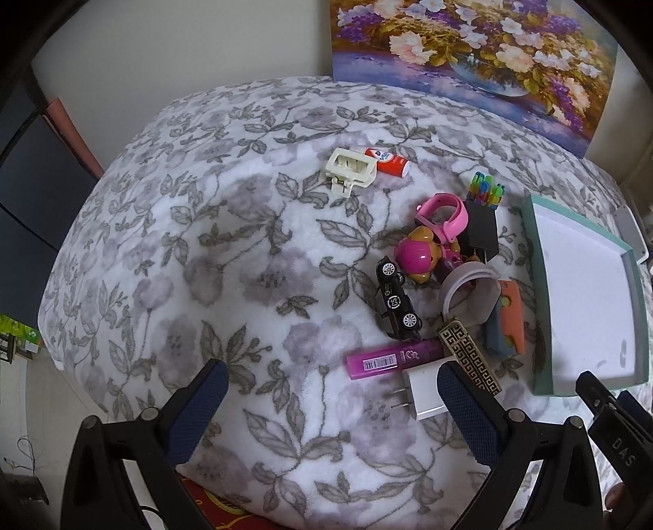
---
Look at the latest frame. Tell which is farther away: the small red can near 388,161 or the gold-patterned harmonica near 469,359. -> the small red can
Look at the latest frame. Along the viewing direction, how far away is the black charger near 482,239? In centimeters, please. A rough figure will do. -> 20 cm
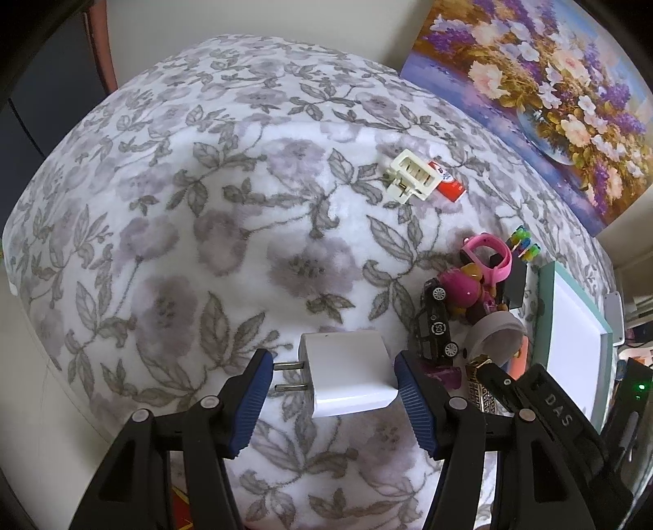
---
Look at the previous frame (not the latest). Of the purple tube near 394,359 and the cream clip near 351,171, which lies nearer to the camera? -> the purple tube
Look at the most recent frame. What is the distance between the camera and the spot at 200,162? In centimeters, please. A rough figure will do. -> 21 cm
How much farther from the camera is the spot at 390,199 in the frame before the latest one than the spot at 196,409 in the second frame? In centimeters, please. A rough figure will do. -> 19 cm
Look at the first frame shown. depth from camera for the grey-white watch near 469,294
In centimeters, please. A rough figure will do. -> 21 cm
